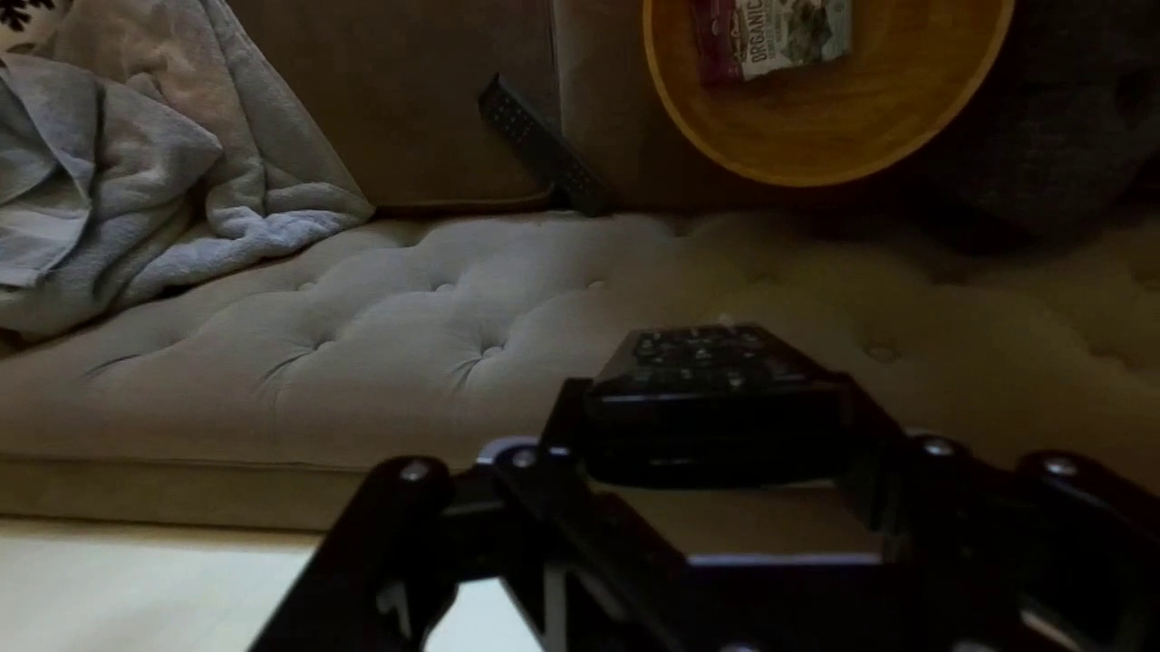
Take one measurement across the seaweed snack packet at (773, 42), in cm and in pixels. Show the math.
Real span ≈ 13.8 cm
Endpoints: (697, 42), (850, 42)
Apparent span = 850 - 697 = 153 px
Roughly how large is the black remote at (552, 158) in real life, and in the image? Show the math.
Real span ≈ 18.9 cm
Endpoints: (484, 90), (604, 211)
Apparent span = √((604 - 484)² + (211 - 90)²) = 170 px
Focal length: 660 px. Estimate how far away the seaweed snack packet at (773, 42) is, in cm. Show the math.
Distance from the camera = focal length · real span / apparent span = 660 · 13.8 / 153 = 59.5 cm
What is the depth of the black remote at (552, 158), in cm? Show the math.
Distance from the camera = focal length · real span / apparent span = 660 · 18.9 / 170 = 73.4 cm
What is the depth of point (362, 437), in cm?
54.0
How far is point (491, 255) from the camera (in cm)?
72.7
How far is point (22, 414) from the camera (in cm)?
60.3
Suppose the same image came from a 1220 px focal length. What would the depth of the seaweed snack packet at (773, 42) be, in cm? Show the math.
Distance from the camera = focal length · real span / apparent span = 1220 · 13.8 / 153 = 110.0 cm
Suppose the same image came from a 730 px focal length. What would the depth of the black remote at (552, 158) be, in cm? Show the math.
Distance from the camera = focal length · real span / apparent span = 730 · 18.9 / 170 = 81.2 cm
